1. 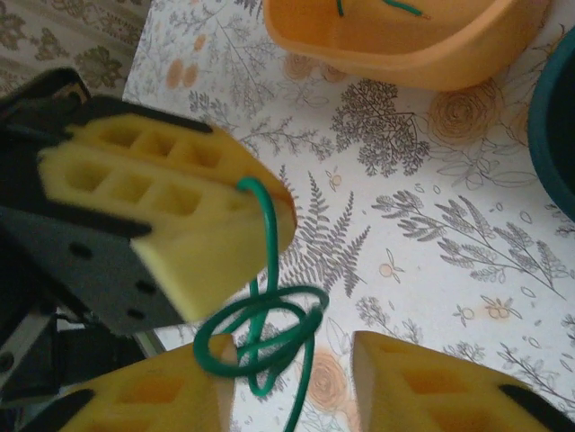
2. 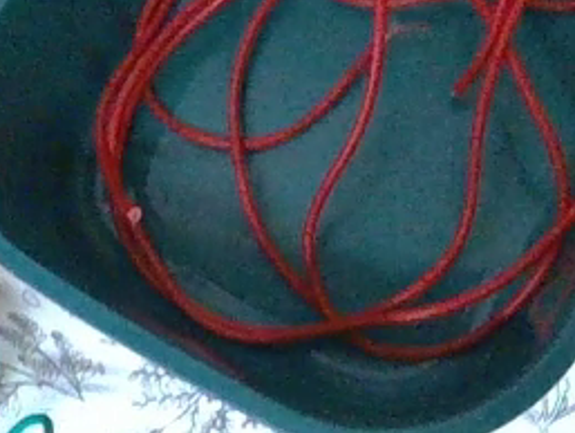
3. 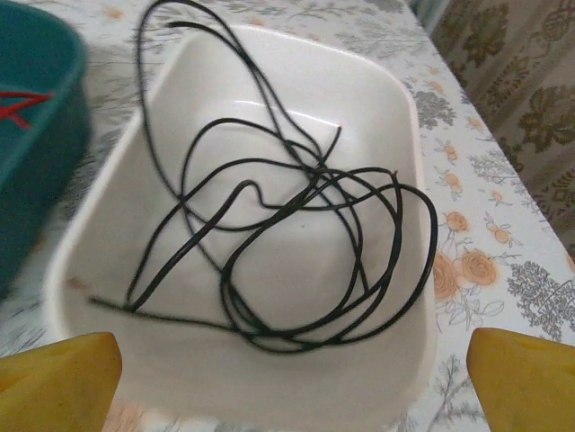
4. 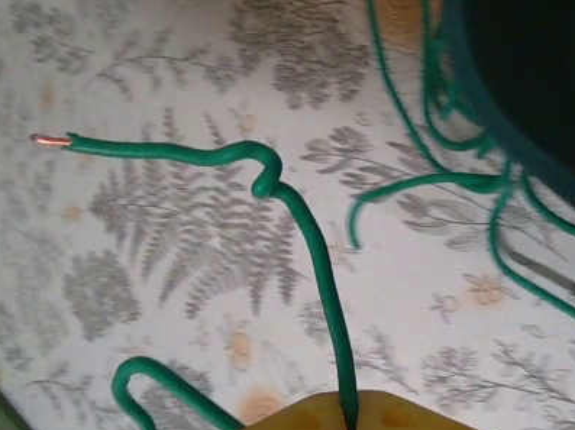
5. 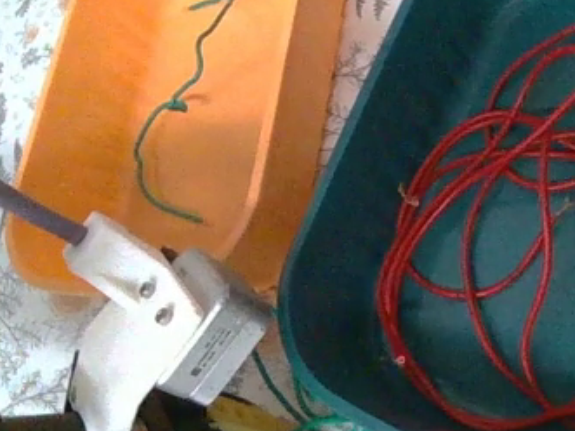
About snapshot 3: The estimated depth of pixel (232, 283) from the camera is 20.7 centimetres.
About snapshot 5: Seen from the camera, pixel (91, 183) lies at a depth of 42.3 centimetres.
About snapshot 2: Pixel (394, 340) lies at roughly 24.4 centimetres from the camera.
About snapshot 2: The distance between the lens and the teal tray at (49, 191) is 25.0 centimetres.
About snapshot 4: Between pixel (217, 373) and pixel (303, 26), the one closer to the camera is pixel (303, 26).
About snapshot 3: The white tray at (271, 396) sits 18.2 centimetres from the camera.
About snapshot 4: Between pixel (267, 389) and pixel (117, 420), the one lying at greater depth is pixel (117, 420).
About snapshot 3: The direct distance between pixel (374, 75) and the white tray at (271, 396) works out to 22.3 centimetres.
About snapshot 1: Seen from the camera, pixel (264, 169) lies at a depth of 10.0 centimetres.
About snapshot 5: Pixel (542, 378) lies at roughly 27.0 centimetres from the camera.
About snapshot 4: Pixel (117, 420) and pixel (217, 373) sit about 9.0 centimetres from each other.
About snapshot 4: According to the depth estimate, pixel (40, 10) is 37.1 centimetres from the camera.
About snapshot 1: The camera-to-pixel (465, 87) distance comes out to 19.1 centimetres.
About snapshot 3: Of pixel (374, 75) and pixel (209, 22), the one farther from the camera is pixel (209, 22).
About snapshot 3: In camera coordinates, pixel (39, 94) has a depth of 24.7 centimetres.
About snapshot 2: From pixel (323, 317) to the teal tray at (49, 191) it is 8.7 centimetres.
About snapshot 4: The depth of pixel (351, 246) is 22.0 centimetres.
